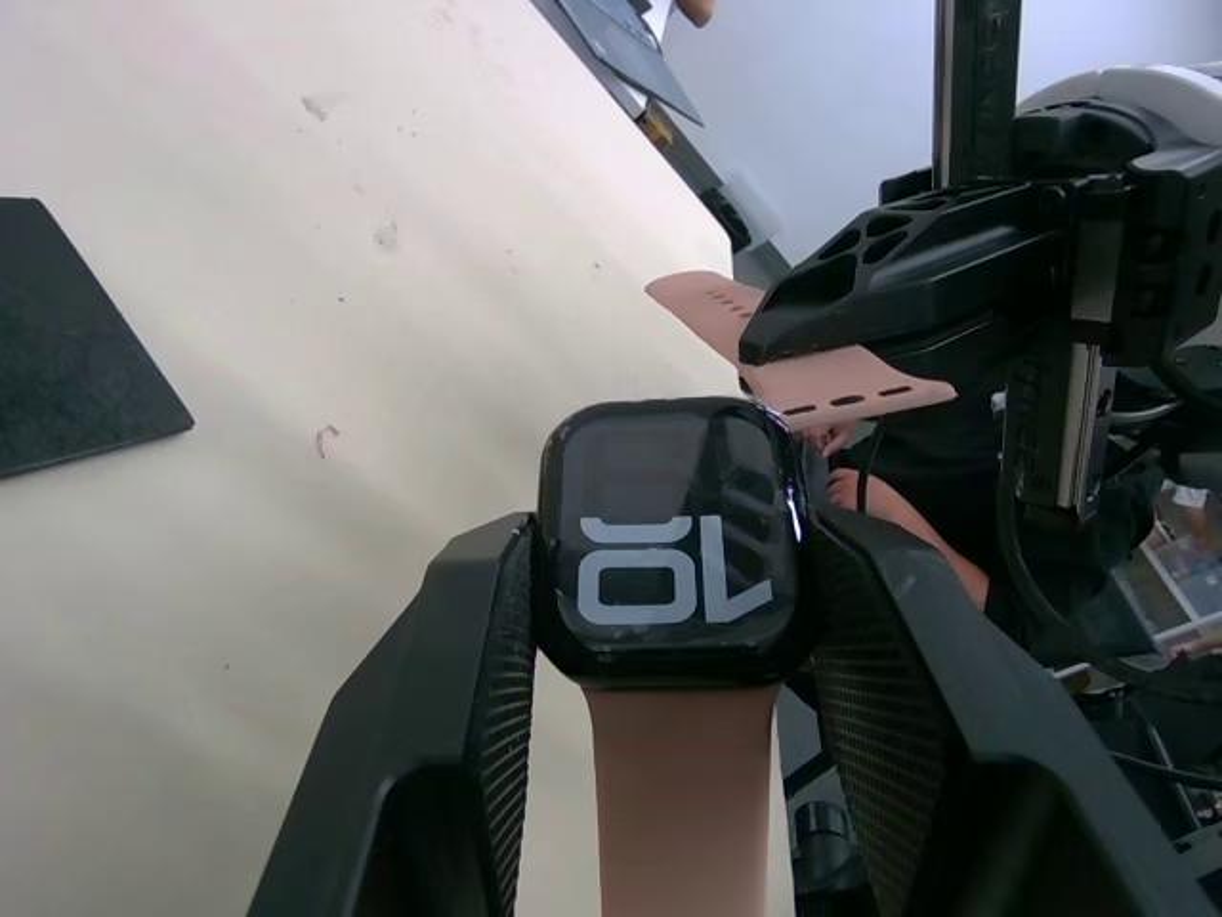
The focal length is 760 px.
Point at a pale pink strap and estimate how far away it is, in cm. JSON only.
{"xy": [680, 755], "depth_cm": 9.2}
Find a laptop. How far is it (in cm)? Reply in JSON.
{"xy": [608, 27], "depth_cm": 86.9}
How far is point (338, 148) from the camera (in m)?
0.268
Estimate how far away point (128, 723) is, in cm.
12.3
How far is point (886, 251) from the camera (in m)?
0.121
